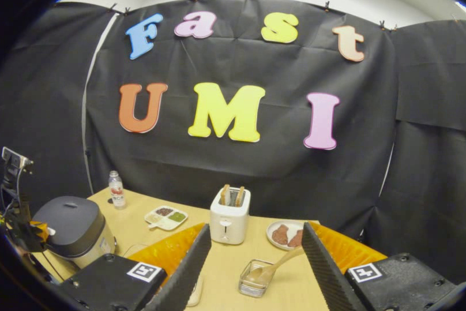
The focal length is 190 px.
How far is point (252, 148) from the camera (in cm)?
90.6
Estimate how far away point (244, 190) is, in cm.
73.9
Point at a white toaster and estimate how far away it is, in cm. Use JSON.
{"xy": [230, 220], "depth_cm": 56.3}
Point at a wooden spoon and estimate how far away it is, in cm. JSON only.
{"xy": [277, 266], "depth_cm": 36.8}
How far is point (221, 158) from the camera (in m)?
0.910
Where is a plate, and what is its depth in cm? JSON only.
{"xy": [273, 228], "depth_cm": 70.9}
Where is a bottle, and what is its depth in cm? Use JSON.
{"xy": [116, 188], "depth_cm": 62.1}
